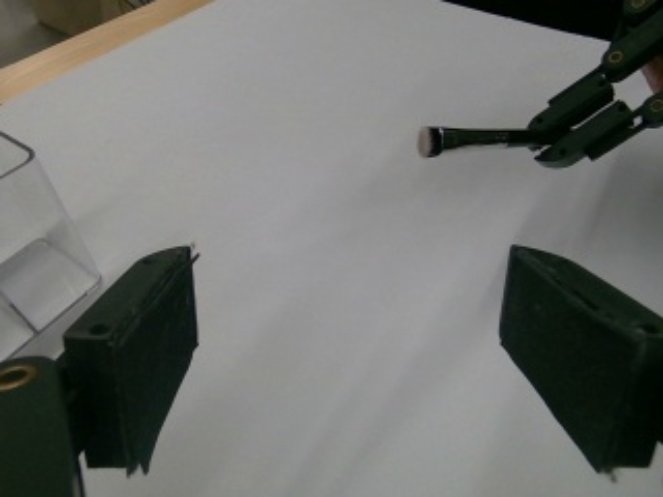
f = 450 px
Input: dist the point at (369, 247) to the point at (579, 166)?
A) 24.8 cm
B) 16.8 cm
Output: B
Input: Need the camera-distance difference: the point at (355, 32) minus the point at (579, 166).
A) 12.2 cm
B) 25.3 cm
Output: A
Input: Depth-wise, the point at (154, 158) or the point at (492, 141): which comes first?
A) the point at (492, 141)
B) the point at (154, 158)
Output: A
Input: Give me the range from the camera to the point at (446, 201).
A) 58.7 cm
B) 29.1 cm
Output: B
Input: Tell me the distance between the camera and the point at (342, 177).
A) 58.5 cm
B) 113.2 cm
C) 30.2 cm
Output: C
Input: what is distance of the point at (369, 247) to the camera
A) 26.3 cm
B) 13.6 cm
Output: A
